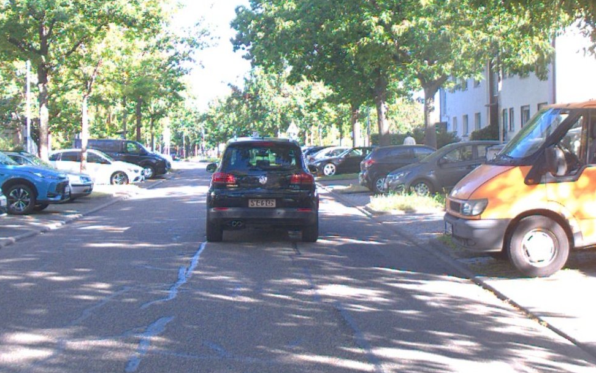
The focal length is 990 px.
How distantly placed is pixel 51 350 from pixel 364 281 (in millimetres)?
4714

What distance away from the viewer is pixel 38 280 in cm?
1209

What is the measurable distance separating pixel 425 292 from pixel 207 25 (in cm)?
5388

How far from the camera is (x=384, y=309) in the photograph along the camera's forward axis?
9.54 metres

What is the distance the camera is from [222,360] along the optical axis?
24.0ft

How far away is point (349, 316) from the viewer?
9.08 m

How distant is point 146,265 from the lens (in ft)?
42.8

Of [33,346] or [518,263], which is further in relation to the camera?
[518,263]

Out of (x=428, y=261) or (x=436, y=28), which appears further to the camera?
(x=436, y=28)

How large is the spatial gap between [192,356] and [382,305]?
289 centimetres

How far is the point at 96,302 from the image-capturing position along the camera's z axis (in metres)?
10.0

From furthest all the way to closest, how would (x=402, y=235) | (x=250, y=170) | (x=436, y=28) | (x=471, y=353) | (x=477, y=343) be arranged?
(x=436, y=28), (x=402, y=235), (x=250, y=170), (x=477, y=343), (x=471, y=353)

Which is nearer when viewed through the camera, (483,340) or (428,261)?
(483,340)

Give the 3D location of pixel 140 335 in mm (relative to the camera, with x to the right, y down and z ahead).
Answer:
(-1291, 1164, 8184)

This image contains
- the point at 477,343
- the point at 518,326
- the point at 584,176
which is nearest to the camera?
the point at 477,343

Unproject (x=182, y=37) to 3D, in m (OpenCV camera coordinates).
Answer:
(-6.91, -8.47, 58.70)

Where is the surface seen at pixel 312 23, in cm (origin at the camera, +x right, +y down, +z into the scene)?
(53, -584, 3698)

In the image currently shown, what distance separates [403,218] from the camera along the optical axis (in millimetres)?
21295

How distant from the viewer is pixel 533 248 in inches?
463

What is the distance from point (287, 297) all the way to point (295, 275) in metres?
1.61

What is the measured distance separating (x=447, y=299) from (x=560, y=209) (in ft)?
7.56

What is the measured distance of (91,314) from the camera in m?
9.36

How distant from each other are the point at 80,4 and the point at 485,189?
792 inches
